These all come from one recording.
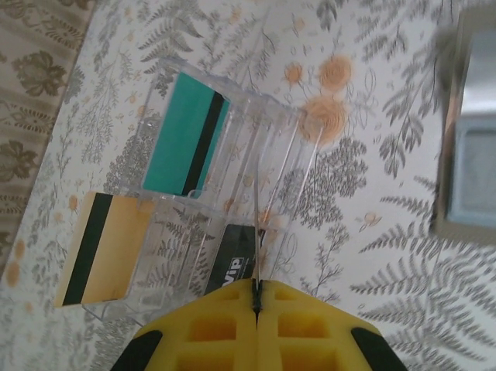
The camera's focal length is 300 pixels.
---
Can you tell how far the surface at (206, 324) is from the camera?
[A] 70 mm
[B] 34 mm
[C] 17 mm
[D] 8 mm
A

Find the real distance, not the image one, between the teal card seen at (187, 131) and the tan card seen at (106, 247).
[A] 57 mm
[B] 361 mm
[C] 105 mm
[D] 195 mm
C

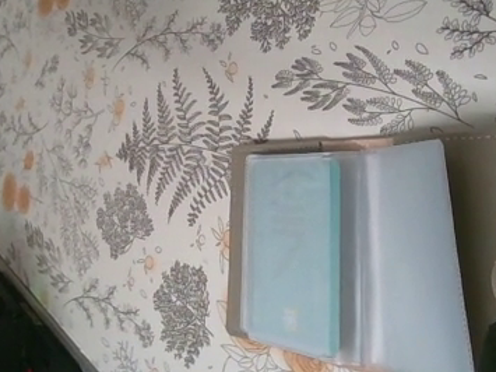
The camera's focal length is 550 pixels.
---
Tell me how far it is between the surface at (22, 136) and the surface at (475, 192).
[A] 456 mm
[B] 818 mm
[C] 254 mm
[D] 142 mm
A

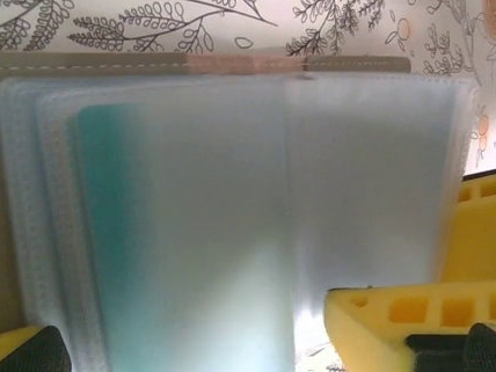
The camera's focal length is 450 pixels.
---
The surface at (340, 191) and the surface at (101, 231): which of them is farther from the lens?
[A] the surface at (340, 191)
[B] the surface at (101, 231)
A

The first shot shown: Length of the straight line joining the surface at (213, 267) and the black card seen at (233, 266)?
22 mm.

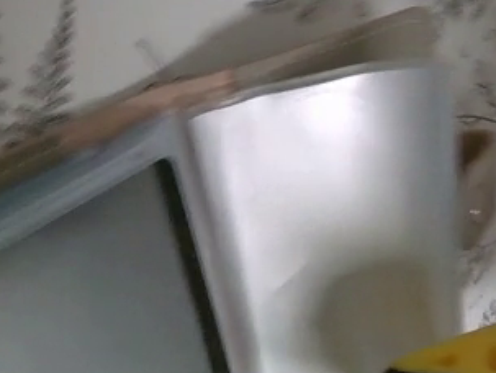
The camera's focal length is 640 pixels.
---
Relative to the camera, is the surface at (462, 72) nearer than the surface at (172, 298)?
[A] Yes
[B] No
B

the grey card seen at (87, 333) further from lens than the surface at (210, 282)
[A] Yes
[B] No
B

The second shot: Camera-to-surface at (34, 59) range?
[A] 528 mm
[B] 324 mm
A

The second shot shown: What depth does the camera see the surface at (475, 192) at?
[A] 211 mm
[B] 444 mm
A

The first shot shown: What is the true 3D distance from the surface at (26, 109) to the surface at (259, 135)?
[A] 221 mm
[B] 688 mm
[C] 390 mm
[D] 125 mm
C

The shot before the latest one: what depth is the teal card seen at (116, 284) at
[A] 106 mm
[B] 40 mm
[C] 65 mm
A

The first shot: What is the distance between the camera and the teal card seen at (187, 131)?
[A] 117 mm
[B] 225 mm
B

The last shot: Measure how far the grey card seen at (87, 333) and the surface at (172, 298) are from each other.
22 mm.

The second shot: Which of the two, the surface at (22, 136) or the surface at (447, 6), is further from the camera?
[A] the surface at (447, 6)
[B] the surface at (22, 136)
B

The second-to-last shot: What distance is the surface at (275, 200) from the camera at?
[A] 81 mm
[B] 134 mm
B

